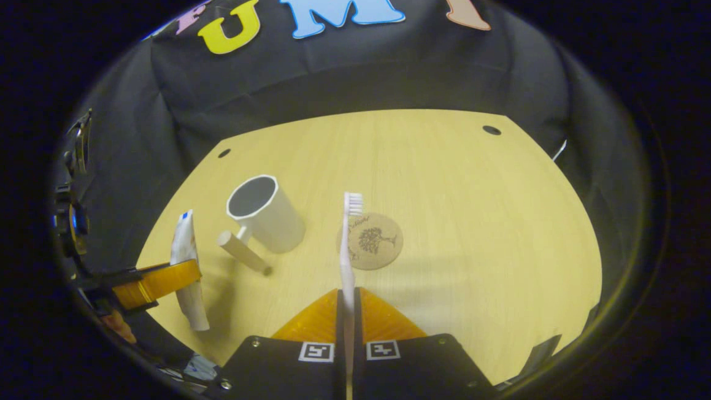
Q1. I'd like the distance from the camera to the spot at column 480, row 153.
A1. approx. 357mm

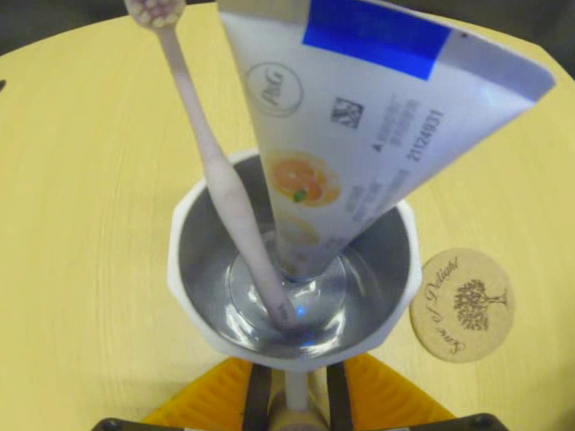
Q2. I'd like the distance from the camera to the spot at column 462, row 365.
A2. approx. 197mm

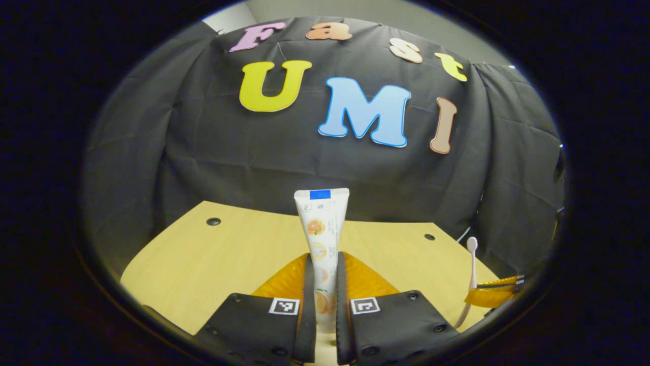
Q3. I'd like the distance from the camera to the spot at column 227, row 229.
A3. approx. 462mm

